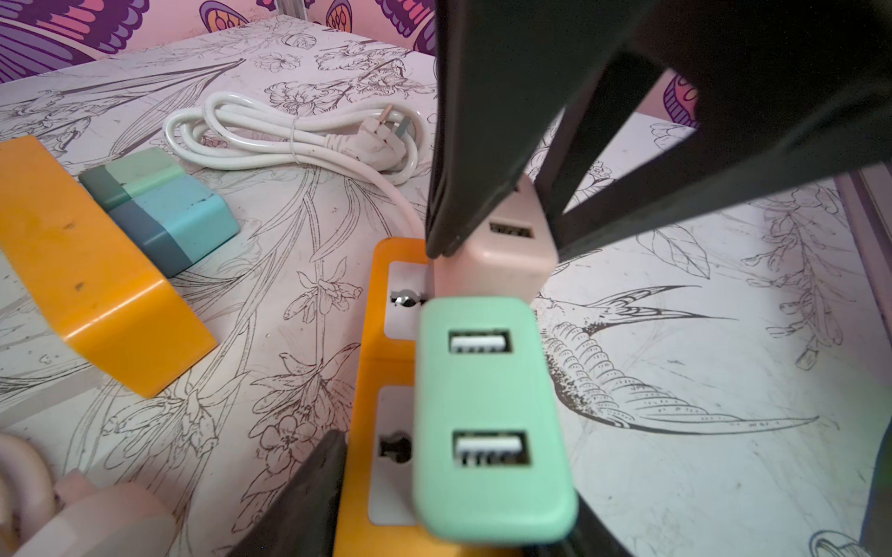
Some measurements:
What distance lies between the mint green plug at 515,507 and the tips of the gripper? Close to 5 centimetres.
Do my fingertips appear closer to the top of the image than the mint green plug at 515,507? Yes.
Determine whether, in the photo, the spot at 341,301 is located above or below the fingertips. In the photo, the spot at 341,301 is above the fingertips.
